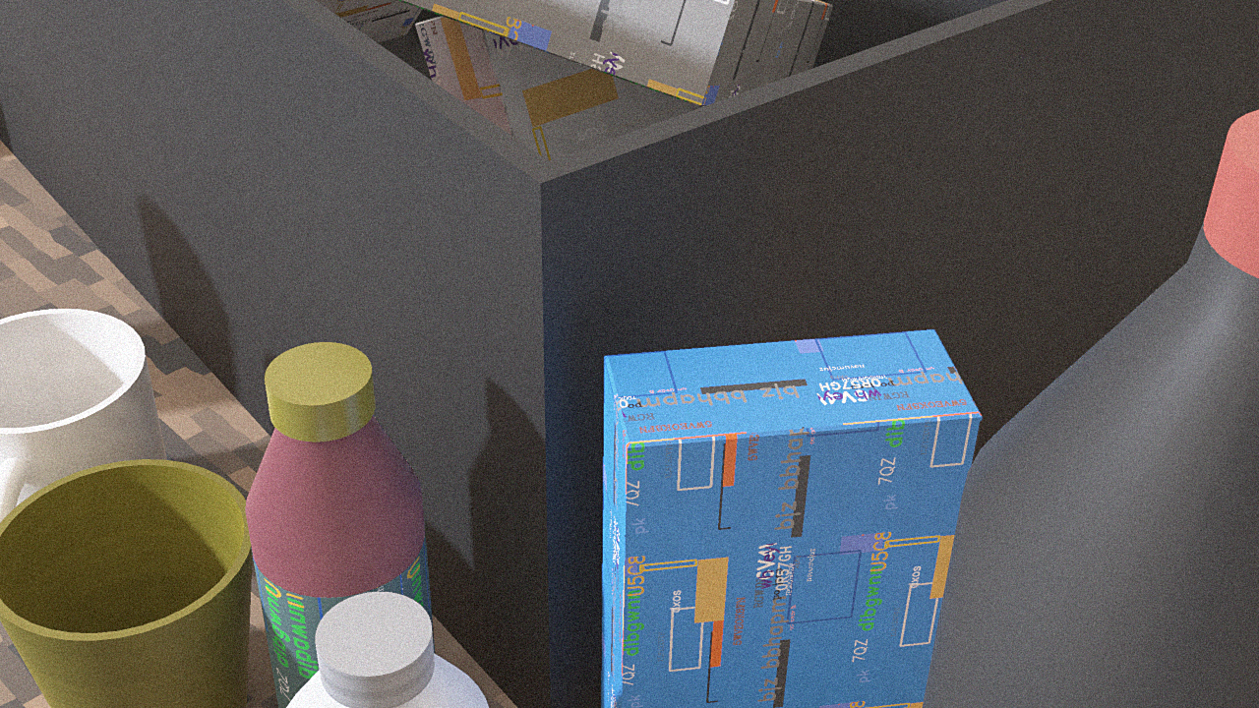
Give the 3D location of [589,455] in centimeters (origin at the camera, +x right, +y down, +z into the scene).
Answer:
(-1.2, 3.1, 47.1)

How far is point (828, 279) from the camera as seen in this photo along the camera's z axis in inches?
19.83

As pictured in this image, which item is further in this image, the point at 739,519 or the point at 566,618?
the point at 566,618

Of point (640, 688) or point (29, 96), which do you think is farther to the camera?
point (29, 96)

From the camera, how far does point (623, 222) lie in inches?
16.97

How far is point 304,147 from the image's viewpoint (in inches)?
20.59

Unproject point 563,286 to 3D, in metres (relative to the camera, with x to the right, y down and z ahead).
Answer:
(-0.018, -0.018, 0.429)

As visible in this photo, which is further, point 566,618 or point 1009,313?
point 1009,313

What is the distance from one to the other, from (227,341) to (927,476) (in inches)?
13.95

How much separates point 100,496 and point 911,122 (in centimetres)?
29.4

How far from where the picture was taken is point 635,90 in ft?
2.59

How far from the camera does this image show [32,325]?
1.951 feet

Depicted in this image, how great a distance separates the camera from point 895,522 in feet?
1.41

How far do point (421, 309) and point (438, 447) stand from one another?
54mm

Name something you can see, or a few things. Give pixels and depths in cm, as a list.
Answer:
- bottle (329,505): 44.7 cm

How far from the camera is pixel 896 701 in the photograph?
47.3cm

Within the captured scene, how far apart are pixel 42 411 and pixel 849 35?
0.48 meters

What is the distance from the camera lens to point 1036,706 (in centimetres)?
26.7
